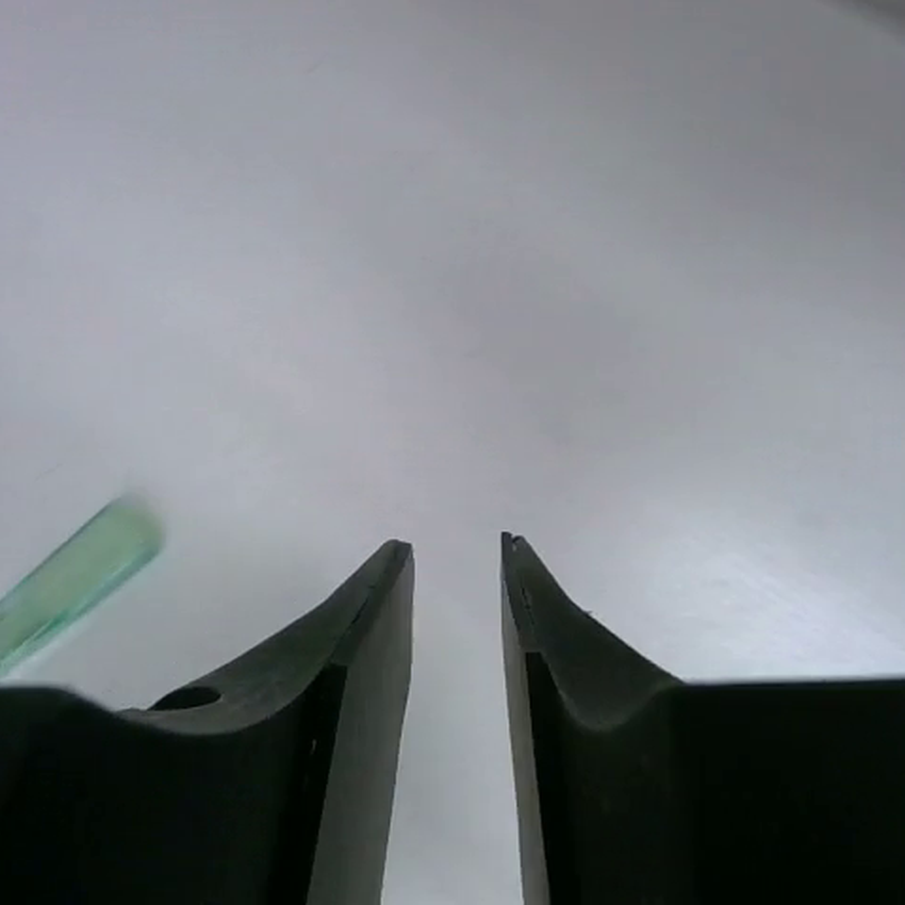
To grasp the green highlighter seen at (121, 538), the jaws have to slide left.
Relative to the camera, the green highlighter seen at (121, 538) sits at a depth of 28.3 centimetres.
